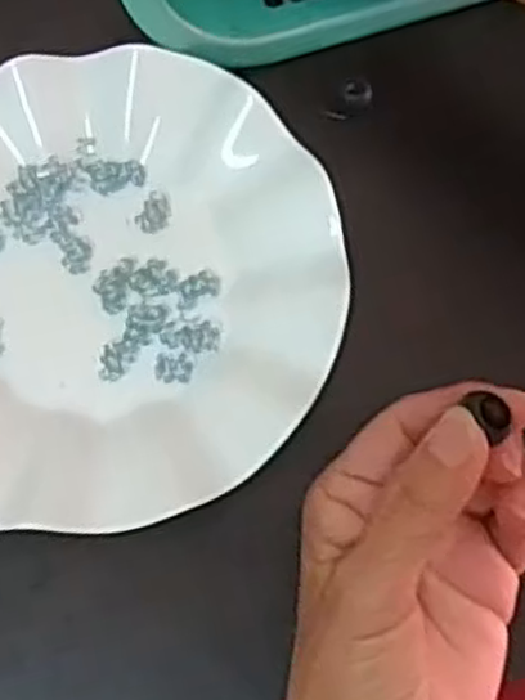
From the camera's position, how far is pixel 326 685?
29.3 cm

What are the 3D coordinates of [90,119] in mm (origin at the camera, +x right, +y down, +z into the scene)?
(-70, -95, 379)

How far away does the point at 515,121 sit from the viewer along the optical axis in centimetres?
43.8

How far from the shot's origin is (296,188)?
369mm

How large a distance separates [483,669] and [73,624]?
5.34 inches

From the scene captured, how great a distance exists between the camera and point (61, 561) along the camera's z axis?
0.34 metres

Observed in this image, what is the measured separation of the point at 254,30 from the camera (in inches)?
15.22

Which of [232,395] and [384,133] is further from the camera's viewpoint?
[384,133]

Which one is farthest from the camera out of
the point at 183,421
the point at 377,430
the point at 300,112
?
the point at 300,112

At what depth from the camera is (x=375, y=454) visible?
1.029 ft

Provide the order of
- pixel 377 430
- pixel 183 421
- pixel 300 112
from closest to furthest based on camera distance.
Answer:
pixel 377 430 → pixel 183 421 → pixel 300 112

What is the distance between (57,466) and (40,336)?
52 millimetres

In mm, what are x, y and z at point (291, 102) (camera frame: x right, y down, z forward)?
(14, -118, 444)

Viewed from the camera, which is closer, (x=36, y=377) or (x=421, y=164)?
(x=36, y=377)

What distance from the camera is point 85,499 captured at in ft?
1.10

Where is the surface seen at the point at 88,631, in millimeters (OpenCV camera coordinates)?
(-61, 96, 341)

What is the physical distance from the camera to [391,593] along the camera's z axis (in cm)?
28.0

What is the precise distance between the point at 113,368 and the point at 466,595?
5.65 inches

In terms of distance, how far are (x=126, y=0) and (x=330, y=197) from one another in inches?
4.31

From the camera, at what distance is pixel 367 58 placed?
0.44 meters

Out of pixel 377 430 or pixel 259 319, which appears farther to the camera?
pixel 259 319

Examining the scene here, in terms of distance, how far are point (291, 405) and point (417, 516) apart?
79 millimetres

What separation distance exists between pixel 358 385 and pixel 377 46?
0.524 ft
